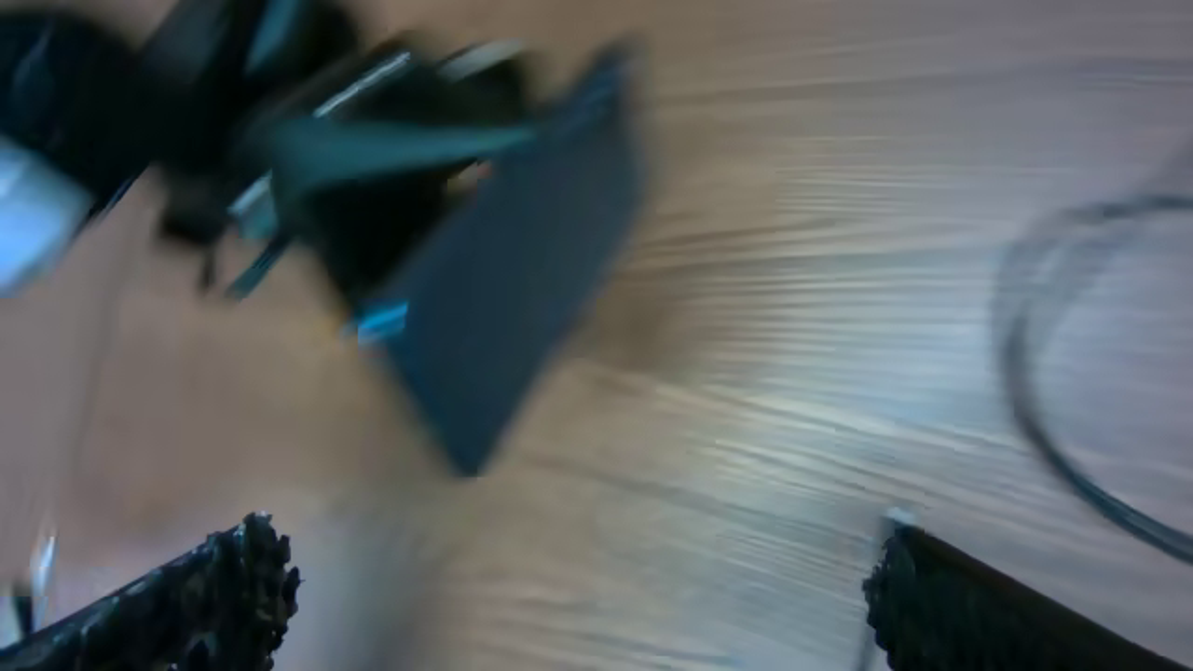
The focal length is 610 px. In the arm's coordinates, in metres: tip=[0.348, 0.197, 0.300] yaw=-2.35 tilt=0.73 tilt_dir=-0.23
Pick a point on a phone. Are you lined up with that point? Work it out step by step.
Phone: at (513, 280)
Where the gripper would land, going straight down: (809, 473)
Error right in the picture ≈ -0.056 m
Error up in the picture ≈ 0.067 m
Picture right, in the arm's axes = (cos(yaw), sin(yaw)) = (cos(-2.35), sin(-2.35)) = (-0.703, -0.711)
Picture up, in the arm's axes = (-sin(yaw), cos(yaw)) = (0.711, -0.703)
Move = error right * picture right + error up * picture up = -0.056 * (-0.703, -0.711) + 0.067 * (0.711, -0.703) = (0.087, -0.007) m
Target = tip + move = (0.348, 0.197) + (0.087, -0.007) = (0.435, 0.190) m
Length of the move = sqrt(0.087^2 + (-0.007)^2) = 0.087 m
Lined up (within 0.02 m)? 0.087 >= 0.02, so no
